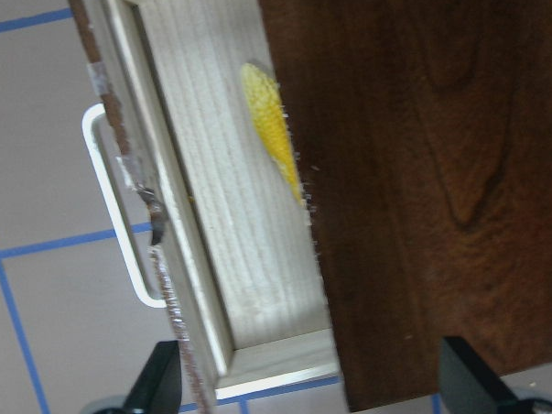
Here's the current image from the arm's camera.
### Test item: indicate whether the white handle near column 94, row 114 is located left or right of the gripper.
left

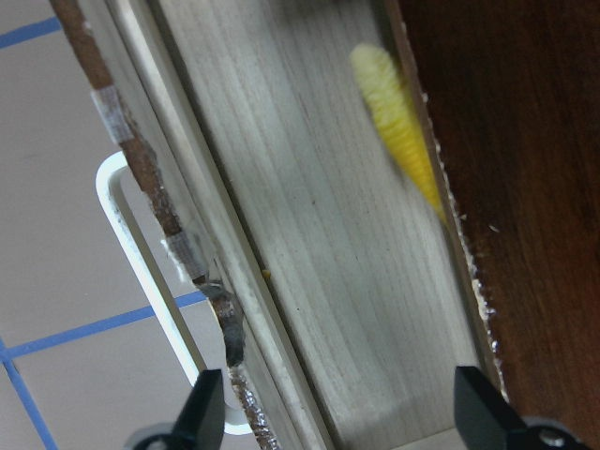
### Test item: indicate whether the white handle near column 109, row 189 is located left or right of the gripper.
left

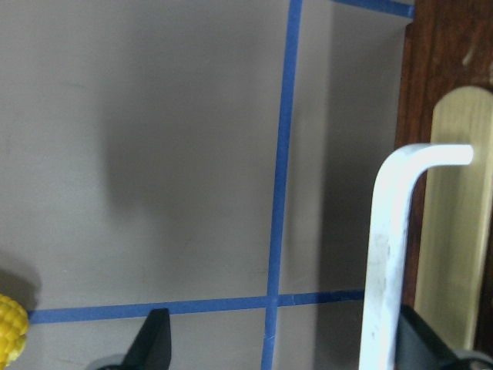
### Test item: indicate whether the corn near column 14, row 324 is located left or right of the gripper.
left

